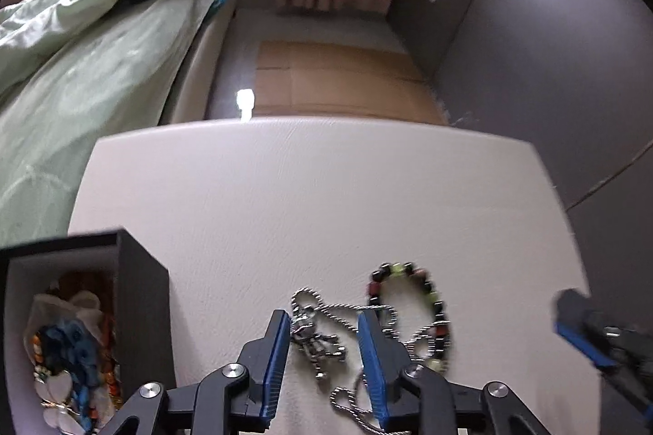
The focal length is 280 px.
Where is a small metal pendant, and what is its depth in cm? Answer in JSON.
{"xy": [320, 348], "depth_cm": 14.1}
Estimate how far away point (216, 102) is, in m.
0.771
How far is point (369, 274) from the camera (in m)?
0.161
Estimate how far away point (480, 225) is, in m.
0.186
